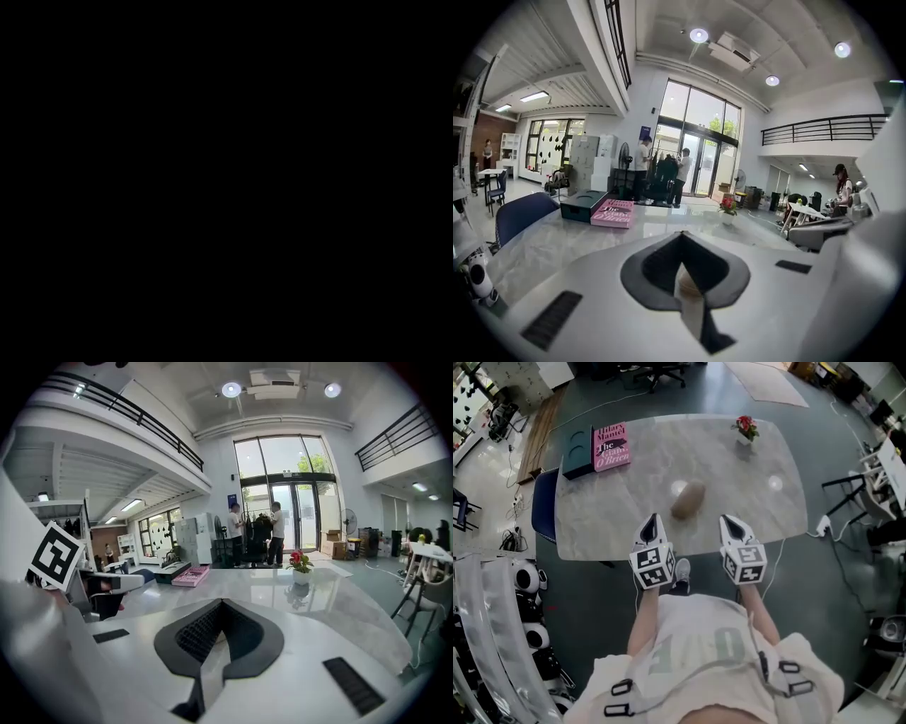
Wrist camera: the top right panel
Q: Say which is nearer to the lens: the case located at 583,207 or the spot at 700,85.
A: Comparing the case located at 583,207 and the spot at 700,85, the smaller distance from the camera belongs to the case located at 583,207.
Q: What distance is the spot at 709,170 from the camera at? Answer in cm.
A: From the viewpoint of this photo, the spot at 709,170 is 422.7 cm away.
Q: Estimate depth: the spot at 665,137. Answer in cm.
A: The distance between the lens and the spot at 665,137 is 351.8 cm.
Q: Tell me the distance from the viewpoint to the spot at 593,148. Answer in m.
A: The z-distance from the camera to the spot at 593,148 is 2.394 m.
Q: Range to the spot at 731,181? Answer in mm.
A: The spot at 731,181 lies at roughly 4417 mm from the camera.
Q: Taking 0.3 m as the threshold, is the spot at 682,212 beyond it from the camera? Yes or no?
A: yes
